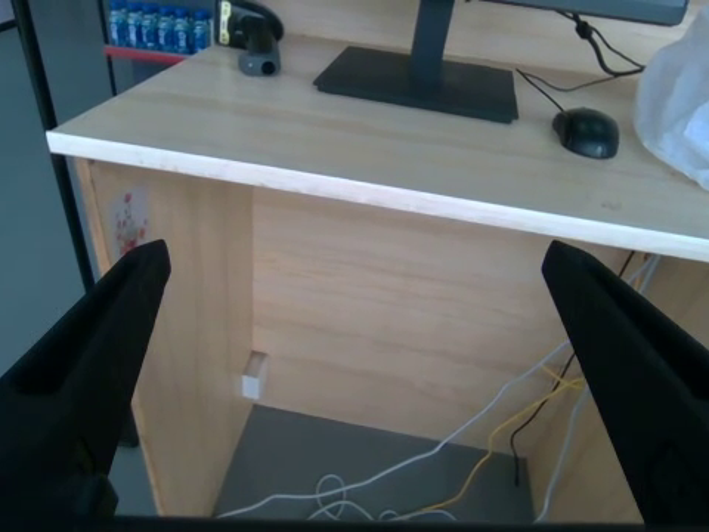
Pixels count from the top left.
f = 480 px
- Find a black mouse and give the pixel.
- 587,133
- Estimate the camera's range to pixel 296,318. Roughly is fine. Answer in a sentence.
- Along the camera's viewing axis, pixel 296,318 is 41 in out.
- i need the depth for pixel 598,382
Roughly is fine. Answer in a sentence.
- Relative to the camera, pixel 598,382 sits at a depth of 4 in.
